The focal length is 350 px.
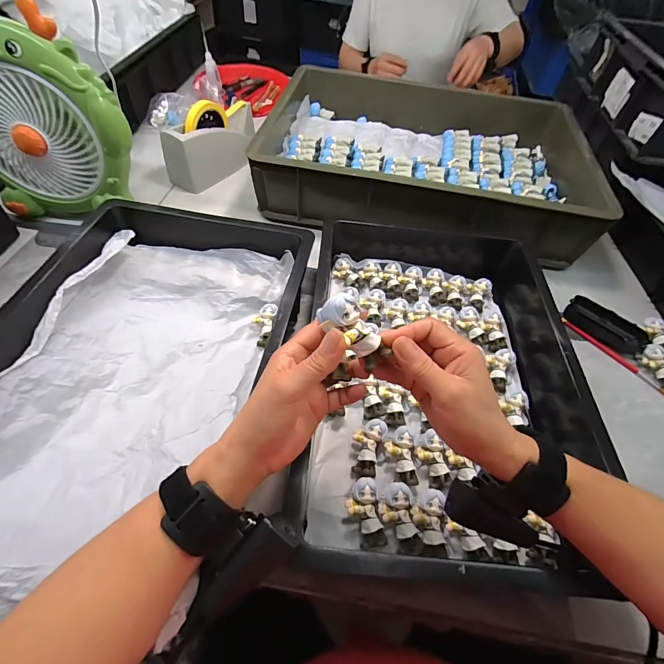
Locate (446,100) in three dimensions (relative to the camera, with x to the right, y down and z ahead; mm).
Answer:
(240, -486, 744)

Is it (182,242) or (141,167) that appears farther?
(141,167)

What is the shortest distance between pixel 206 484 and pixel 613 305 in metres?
0.604

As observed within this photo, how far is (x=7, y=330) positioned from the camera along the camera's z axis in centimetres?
36.2

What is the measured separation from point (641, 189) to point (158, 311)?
2.468 ft

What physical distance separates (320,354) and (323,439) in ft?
0.629

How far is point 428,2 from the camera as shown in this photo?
90.6cm

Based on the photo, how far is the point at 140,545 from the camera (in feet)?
0.684

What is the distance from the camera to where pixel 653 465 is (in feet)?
1.337

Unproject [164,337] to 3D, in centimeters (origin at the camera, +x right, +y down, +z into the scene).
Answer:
(-21.3, 0.7, 45.0)

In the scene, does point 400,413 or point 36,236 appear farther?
point 36,236

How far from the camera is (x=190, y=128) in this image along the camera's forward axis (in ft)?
1.992

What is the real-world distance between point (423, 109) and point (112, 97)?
0.594m

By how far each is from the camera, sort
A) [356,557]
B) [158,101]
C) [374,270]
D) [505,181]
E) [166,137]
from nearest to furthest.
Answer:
[356,557] < [374,270] < [166,137] < [505,181] < [158,101]

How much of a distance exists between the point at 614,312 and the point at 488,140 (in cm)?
43.0

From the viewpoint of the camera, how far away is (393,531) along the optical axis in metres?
0.351

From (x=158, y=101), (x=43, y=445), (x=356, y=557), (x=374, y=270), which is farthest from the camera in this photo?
(x=158, y=101)

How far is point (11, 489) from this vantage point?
1.080ft

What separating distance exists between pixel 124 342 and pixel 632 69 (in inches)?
35.12

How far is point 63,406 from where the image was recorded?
37.9 cm

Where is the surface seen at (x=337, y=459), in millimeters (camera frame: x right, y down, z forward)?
(6, 141, 390)

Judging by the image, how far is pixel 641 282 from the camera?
561 mm

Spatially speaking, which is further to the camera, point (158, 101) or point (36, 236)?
point (158, 101)
